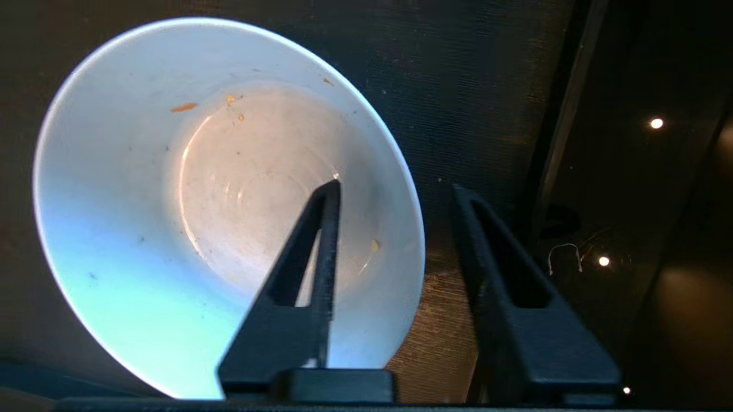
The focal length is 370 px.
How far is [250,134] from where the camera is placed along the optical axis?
151mm

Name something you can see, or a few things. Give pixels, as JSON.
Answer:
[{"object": "dish", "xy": [189, 195]}]

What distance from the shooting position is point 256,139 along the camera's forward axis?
0.495 ft
